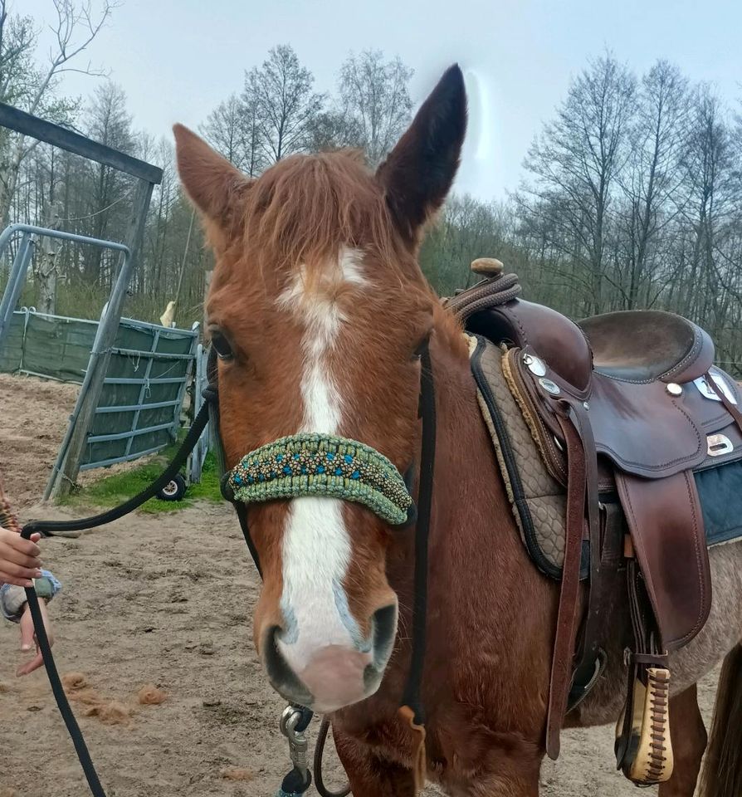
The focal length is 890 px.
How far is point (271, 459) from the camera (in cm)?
106.1
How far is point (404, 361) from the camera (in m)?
1.142
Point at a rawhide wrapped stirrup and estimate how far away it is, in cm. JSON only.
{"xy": [644, 696], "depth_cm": 140.7}
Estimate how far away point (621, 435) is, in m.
1.495
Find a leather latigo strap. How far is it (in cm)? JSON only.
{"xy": [566, 590], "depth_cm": 131.6}
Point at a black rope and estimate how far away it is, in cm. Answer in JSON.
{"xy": [422, 535], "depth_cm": 124.0}
